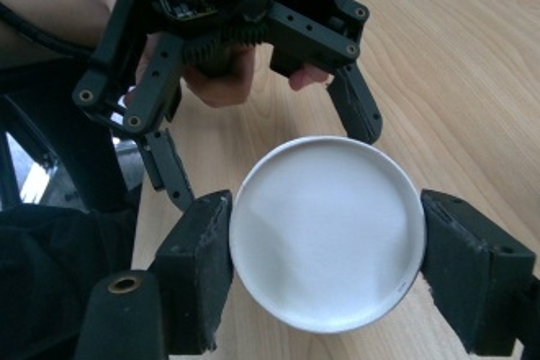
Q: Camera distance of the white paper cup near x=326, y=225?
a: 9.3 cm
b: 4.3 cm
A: a
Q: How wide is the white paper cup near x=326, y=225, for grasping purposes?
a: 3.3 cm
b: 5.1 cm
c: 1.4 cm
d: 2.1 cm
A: b
